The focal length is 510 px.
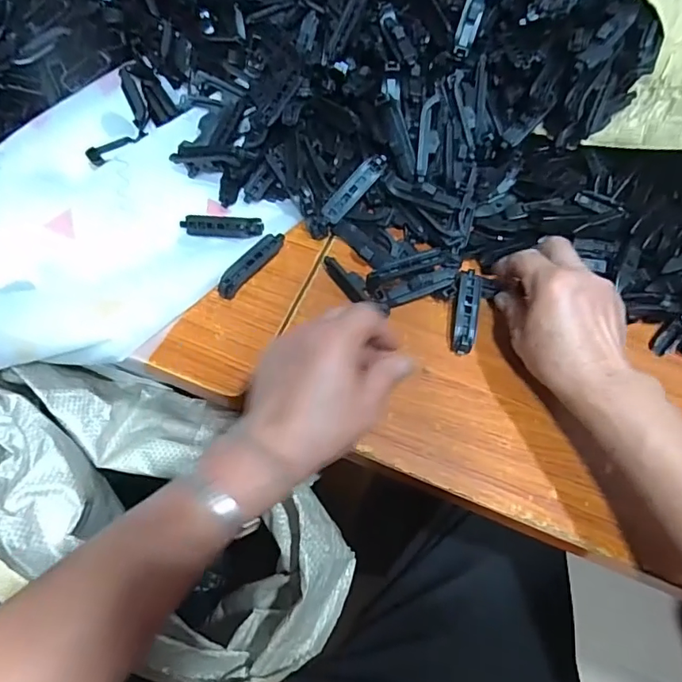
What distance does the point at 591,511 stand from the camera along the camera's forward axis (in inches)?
14.75

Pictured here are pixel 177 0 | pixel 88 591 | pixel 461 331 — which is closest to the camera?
pixel 88 591

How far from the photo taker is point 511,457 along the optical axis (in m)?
0.392

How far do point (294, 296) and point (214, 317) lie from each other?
7.1cm

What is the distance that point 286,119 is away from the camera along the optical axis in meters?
0.460

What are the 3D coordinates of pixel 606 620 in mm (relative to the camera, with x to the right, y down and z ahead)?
(480, 506, 918)

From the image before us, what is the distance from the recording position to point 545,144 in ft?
1.662

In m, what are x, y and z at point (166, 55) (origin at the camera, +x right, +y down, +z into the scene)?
(-0.180, -0.293, 0.522)

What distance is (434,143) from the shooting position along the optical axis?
439 millimetres

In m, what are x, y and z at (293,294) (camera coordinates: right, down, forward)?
(-0.042, -0.041, 0.448)

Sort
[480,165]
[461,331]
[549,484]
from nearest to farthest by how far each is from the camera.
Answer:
[549,484]
[461,331]
[480,165]

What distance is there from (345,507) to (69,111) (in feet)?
1.744

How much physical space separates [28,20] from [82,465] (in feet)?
1.396

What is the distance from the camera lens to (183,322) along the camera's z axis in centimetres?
42.8

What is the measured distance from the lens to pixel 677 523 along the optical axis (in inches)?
11.24

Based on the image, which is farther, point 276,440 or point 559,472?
point 559,472

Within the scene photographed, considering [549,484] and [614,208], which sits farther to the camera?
[614,208]

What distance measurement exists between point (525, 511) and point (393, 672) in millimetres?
181

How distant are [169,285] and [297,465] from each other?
0.241m

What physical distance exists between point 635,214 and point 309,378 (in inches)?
13.71

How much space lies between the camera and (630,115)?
46.4 cm

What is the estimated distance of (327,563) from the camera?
16.25 inches
